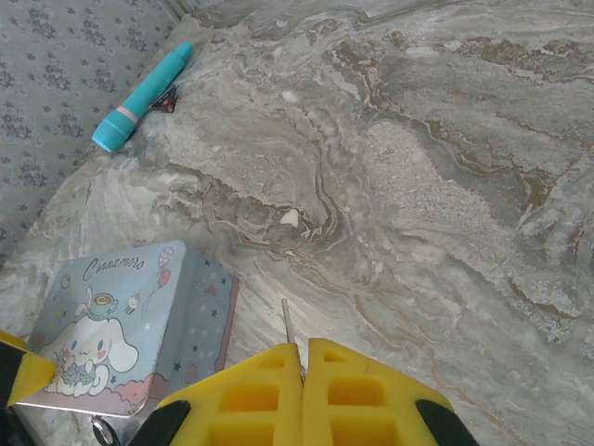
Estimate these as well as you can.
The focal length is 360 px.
breadth of the pale blue cartoon tin: 0.13 m
the pale blue cartoon tin distance from viewpoint: 0.27 m
